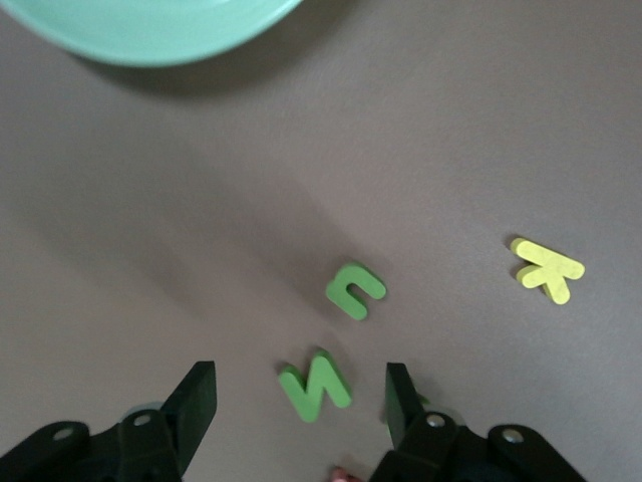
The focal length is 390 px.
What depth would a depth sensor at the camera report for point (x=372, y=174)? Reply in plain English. The distance from the camera to point (x=372, y=174) is 18.9 cm.
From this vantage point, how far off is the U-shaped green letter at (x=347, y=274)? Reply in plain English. Measured from the camera, the U-shaped green letter at (x=347, y=274) is 19.4 cm away.
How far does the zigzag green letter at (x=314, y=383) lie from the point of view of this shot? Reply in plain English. The camera's distance to the zigzag green letter at (x=314, y=383) comes out to 20.7 cm.
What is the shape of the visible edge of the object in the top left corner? Curved, like part of a circle
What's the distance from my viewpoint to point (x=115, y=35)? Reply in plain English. Point (x=115, y=35) is at a depth of 17.1 cm.
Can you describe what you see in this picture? Two green letters and a yellow letter lie on a plain grey surface, with part of a round teal dish at the top left and your black gripper fingers at the bottom.
